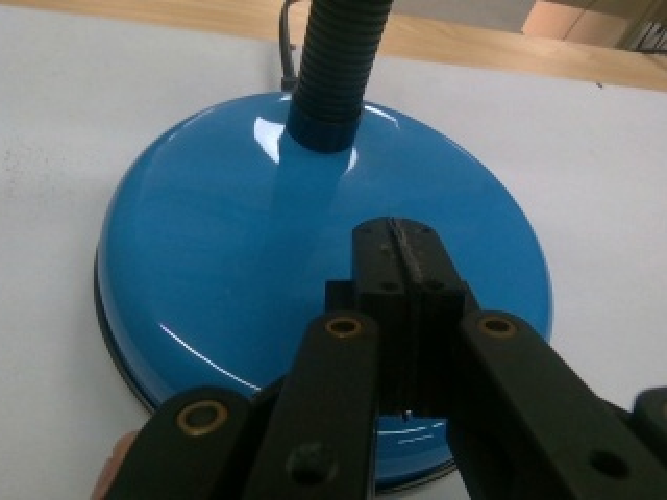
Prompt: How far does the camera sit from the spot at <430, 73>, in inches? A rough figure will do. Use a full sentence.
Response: Seen from the camera, the spot at <430, 73> lies at a depth of 10 inches.

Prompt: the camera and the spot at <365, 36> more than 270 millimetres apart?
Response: no

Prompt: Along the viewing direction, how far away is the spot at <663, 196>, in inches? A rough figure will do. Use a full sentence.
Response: In camera coordinates, the spot at <663, 196> has a depth of 9 inches.

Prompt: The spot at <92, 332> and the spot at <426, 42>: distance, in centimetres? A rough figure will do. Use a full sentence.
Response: The vector from the spot at <92, 332> to the spot at <426, 42> has a length of 29 centimetres.

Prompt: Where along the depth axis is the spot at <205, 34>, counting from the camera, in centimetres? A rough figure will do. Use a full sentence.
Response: The camera sees the spot at <205, 34> at a depth of 23 centimetres.

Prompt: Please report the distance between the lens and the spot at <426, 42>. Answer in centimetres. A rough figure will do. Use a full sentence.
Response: The spot at <426, 42> lies at roughly 32 centimetres from the camera.

